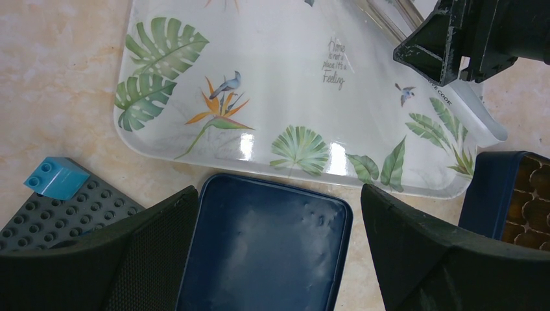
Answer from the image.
Suppose the picture is mirrored left-to-right. Is the grey studded baseplate then to the left or right of the blue lid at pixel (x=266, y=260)?
Answer:
Right
Of the blue lid or the light blue block at pixel (x=58, y=177), which one would someone be wrong to call the one on the left in this photo?
Answer:
The blue lid
A graduated filter darkens the photo progressively toward its bottom edge. Which of the light blue block at pixel (x=58, y=177) or the blue lid gets darkened more?
Answer:
The blue lid
If this image loads line by line from the top down, which of the blue lid or the light blue block at pixel (x=58, y=177) appears on screen first?
Answer:
The light blue block
Which edge of the photo, right or left, is the grey studded baseplate farther from?
Answer:
Right
